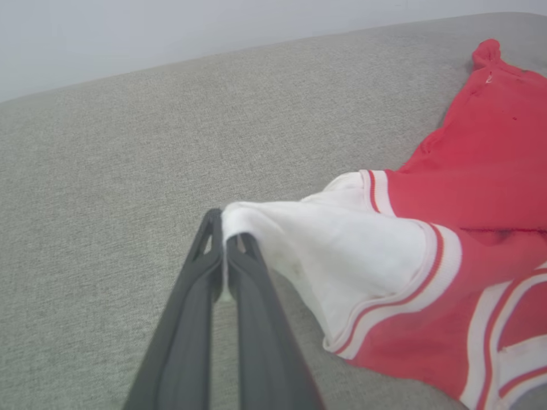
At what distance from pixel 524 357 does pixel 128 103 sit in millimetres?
381

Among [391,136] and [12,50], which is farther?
[12,50]

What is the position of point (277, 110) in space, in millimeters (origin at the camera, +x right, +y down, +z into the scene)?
(4, -94, 276)

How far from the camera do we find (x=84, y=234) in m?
0.19

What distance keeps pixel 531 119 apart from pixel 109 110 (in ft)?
1.33

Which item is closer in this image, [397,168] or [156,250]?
[156,250]

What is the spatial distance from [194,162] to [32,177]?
0.15m

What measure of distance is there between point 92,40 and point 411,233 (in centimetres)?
59.0

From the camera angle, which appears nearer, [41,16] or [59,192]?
[59,192]

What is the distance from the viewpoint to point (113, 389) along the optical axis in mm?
140

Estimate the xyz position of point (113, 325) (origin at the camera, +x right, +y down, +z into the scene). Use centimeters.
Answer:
(-9.5, 7.2, 15.5)

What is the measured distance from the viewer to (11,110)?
0.30 metres

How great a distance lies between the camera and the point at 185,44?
513 millimetres

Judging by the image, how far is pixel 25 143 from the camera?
24.9 centimetres

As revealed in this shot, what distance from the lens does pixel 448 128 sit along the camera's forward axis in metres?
0.26

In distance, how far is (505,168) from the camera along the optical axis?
0.699 feet

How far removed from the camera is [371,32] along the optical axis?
0.42m
